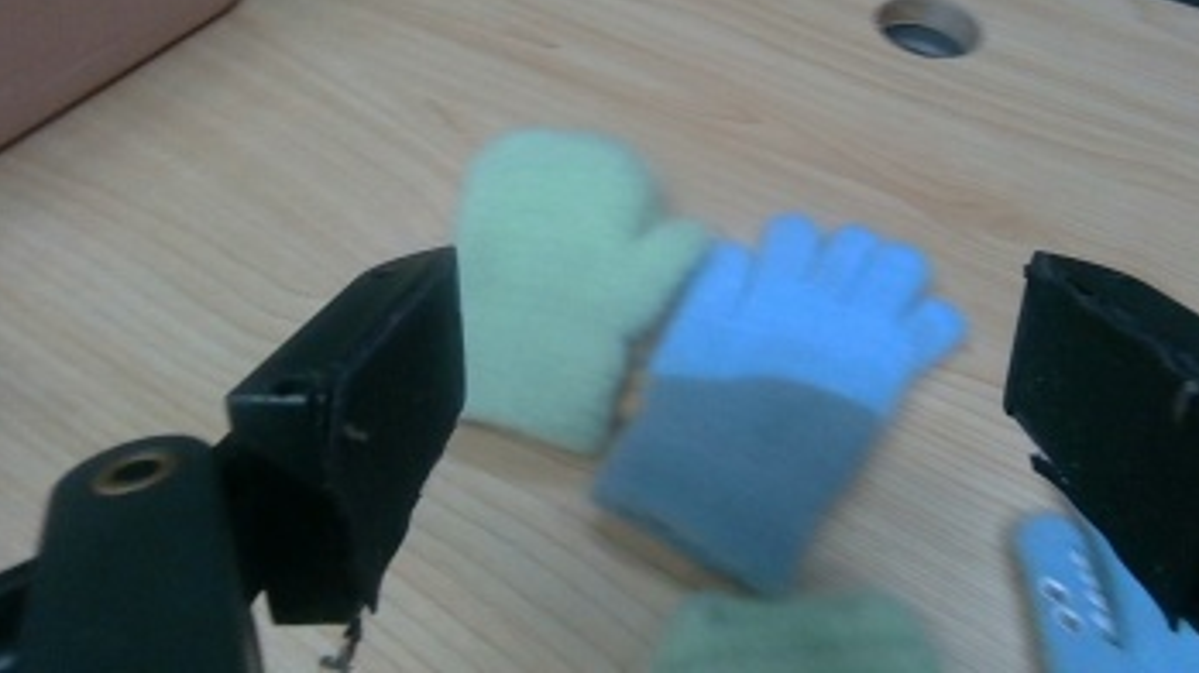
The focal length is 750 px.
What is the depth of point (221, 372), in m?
0.232
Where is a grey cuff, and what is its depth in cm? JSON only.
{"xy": [736, 465], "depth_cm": 20.0}
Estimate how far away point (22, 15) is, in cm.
27.0
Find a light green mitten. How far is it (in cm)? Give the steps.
Pixel: (558, 276)
Edge pixels: (474, 421), (618, 148)
Span in the image = sqrt((618 - 474)**2 + (421 - 148)**2) = 309 px
Real span ~ 10.2 cm
Depth = focal length * real span / span in the image = 750 * 10.2 / 309 = 24.8 cm
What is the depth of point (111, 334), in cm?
23.9
